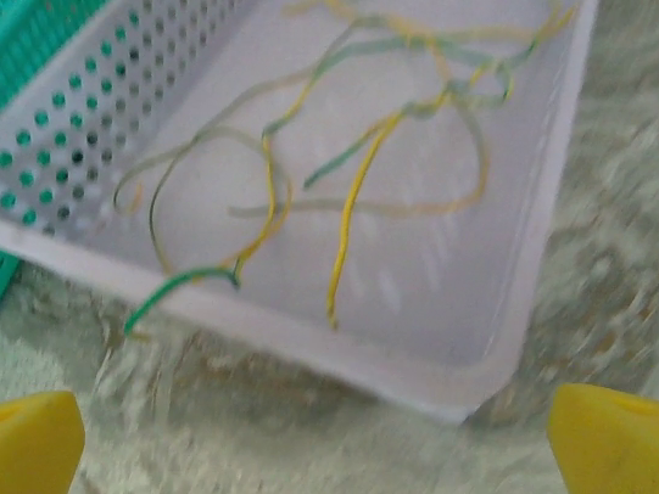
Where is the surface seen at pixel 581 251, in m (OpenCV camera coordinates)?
(0.115, 0.002, 0.221)

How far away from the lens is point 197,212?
273 millimetres

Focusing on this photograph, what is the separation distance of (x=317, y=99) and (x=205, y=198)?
3.87 inches

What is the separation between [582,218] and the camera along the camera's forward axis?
230 mm

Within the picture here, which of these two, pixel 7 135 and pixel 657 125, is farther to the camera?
pixel 657 125

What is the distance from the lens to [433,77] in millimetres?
296

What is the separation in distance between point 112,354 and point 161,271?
49mm

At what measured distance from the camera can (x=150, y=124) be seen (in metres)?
0.286

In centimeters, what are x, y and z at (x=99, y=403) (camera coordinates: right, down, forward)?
(-11.1, 7.5, 22.5)

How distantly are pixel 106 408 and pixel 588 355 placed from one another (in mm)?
215

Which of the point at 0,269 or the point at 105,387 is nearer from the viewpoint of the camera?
the point at 105,387

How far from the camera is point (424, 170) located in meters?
0.258

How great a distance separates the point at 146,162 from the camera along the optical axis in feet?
0.945

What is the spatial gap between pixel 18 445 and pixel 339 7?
1.167 ft

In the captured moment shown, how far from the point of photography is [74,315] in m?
0.256

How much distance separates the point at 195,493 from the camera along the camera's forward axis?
196mm

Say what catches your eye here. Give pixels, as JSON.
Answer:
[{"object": "yellow strand", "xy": [344, 239]}]

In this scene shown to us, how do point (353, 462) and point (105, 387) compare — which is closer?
point (353, 462)
